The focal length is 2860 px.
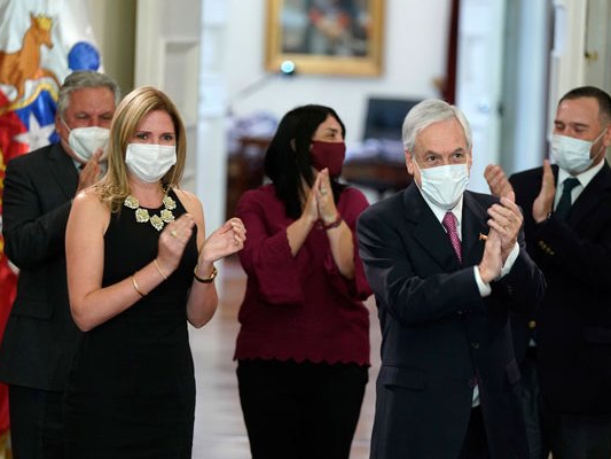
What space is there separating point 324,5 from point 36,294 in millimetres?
27139

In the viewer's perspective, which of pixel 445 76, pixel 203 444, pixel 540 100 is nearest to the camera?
pixel 203 444

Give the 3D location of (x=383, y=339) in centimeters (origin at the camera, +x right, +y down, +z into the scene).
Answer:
(23, 32, 828)

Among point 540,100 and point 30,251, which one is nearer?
point 30,251

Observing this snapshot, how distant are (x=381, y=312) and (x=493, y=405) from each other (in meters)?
0.59

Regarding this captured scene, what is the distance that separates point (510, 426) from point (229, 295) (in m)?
17.8

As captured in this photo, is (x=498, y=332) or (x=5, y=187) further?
(x=5, y=187)

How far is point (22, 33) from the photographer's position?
1217 cm

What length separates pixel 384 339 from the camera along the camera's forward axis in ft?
26.9

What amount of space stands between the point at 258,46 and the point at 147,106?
2804 cm

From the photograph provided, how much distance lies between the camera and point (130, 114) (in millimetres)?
8125

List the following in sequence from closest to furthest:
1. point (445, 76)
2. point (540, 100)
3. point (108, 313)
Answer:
point (108, 313) → point (540, 100) → point (445, 76)

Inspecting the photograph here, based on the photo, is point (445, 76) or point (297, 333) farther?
point (445, 76)

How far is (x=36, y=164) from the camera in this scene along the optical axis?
995cm

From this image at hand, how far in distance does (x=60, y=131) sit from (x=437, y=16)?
26.4 metres

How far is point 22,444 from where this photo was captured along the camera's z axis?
988cm

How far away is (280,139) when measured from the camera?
415 inches

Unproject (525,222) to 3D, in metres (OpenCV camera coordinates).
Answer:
(0.78, -0.03, 10.12)

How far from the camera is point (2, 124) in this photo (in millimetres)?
12000

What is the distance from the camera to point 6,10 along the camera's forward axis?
12.1 meters

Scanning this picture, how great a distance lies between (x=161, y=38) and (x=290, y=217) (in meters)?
3.82

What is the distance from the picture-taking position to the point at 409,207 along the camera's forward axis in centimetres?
811

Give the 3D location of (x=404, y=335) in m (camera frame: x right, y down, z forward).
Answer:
(0.28, 0.30, 7.97)
